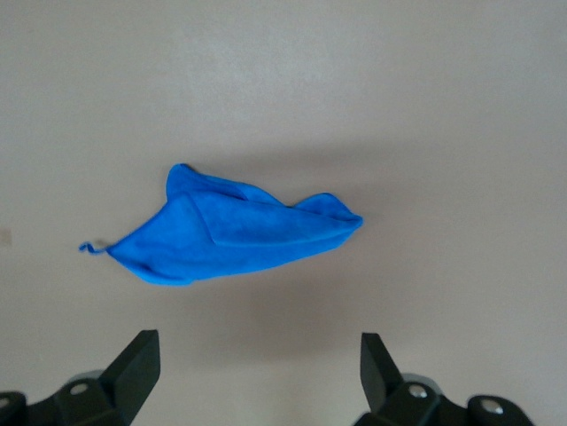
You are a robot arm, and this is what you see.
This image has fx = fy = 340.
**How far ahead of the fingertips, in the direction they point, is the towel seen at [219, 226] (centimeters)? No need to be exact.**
28

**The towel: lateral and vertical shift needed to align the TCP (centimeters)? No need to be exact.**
7 left, then 1 up

